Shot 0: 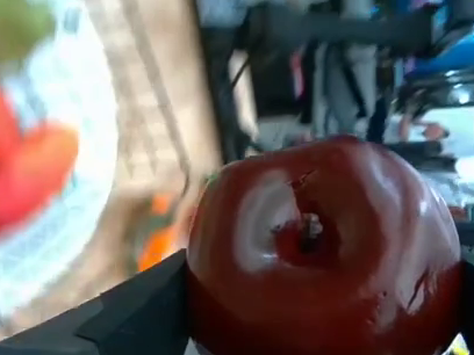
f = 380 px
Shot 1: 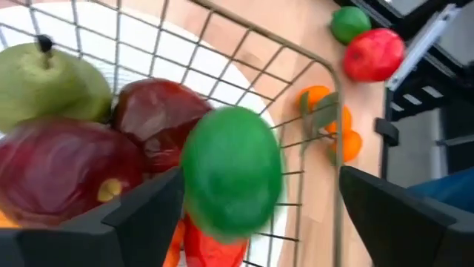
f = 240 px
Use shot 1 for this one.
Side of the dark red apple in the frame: left.
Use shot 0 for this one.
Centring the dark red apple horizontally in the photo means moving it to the left.
